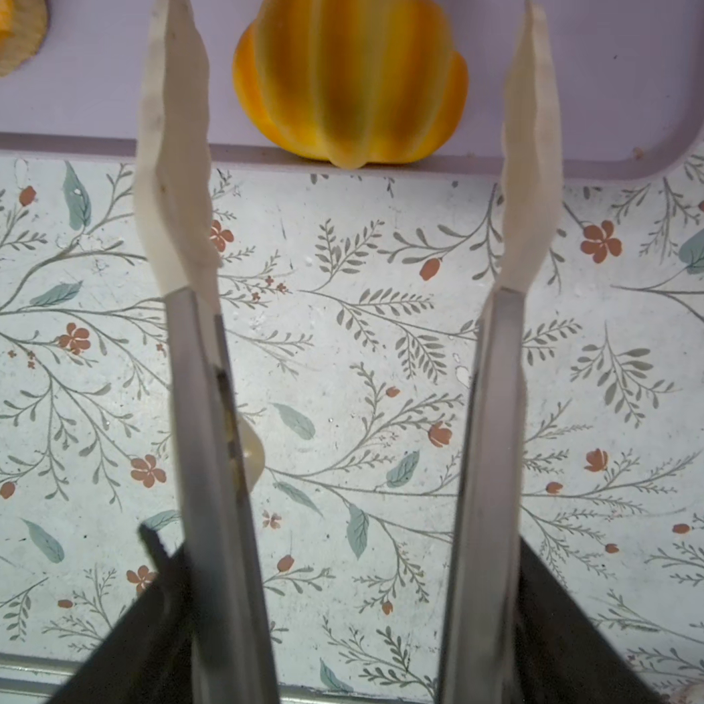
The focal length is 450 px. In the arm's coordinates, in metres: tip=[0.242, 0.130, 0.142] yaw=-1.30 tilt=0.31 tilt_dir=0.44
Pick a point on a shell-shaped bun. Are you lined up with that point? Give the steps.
Shell-shaped bun: pixel (349, 95)
Spot straight below the gripper: (366, 361)
Error right in the picture ≈ -0.004 m
Error up in the picture ≈ 0.104 m
Picture right, in the arm's axes = (cos(yaw), sin(yaw)) = (cos(-1.30), sin(-1.30)) = (0.267, -0.964)
Picture up, in the arm's axes = (-sin(yaw), cos(yaw)) = (0.964, 0.267)
Move = error right · picture right + error up · picture up = -0.004 · (0.267, -0.964) + 0.104 · (0.964, 0.267) = (0.099, 0.032) m
Goal = tip + move = (0.242, 0.130) + (0.099, 0.032) = (0.341, 0.162) m
Length of the move = √(0.099² + 0.032²) = 0.104 m
Lined up (within 0.02 m)? 0.104 ≥ 0.02, so no
